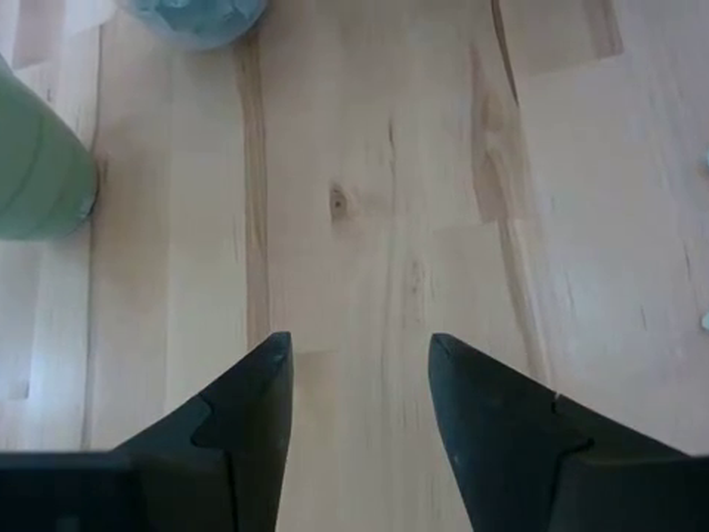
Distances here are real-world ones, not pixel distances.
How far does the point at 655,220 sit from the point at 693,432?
7.6 centimetres

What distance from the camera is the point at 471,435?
8.4 cm

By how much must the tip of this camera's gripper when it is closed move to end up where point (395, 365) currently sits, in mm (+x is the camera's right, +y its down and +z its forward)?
(14, 21, 89)

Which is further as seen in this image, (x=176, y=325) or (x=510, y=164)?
(x=176, y=325)

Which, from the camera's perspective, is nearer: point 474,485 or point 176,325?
point 474,485

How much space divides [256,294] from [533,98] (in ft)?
0.492

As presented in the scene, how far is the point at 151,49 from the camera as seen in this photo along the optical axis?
0.911 ft

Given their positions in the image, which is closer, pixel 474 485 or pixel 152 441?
pixel 152 441

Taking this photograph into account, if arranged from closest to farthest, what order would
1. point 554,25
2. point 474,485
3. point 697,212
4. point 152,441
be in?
1. point 152,441
2. point 474,485
3. point 697,212
4. point 554,25

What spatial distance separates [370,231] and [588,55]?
0.118 meters

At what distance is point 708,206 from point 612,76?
6.5cm

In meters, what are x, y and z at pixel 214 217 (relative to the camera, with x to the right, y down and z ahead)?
(-0.071, -0.024, 0.238)

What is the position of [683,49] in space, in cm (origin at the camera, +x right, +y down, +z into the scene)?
(13.0, -8.6, 20.0)

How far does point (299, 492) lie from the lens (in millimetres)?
195

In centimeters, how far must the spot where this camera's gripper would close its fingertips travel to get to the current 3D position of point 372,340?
9.4

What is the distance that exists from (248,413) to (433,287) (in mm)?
144

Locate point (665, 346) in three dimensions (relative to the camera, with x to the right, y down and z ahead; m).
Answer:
(0.110, 0.029, 0.177)

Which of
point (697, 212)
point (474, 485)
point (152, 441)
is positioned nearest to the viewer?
point (152, 441)

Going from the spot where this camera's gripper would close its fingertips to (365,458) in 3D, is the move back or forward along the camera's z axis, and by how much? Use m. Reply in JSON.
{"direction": "forward", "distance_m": 0.083}

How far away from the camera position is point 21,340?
0.824 ft

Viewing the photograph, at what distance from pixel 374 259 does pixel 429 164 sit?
49 millimetres

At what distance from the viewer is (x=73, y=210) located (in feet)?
0.800

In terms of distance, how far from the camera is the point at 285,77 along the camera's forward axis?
0.811 ft

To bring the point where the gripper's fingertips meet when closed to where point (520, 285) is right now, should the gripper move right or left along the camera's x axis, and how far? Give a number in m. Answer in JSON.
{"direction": "right", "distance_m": 0.063}

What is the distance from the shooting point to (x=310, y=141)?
0.769 ft

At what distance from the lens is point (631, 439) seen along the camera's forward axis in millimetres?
64

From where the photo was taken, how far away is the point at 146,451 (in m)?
0.055
